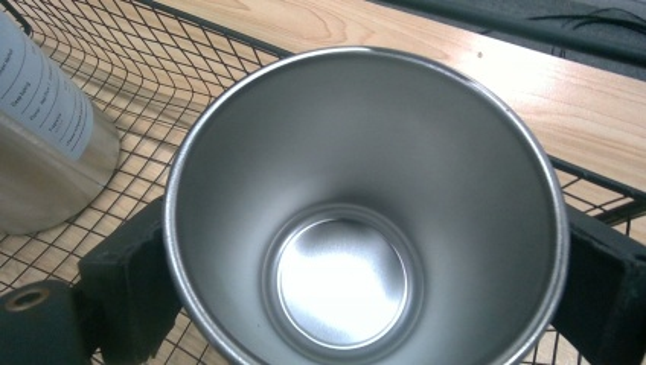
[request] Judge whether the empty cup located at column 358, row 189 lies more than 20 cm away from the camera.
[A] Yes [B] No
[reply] B
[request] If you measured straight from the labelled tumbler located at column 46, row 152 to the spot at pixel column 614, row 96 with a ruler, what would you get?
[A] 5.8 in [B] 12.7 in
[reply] B
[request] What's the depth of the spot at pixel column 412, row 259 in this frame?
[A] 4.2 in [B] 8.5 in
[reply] A
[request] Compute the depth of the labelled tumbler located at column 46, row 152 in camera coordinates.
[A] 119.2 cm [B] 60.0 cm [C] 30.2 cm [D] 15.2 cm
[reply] D
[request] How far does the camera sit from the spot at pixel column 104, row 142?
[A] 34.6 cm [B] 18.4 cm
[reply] B
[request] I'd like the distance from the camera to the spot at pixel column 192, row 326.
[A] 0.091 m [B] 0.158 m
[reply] B
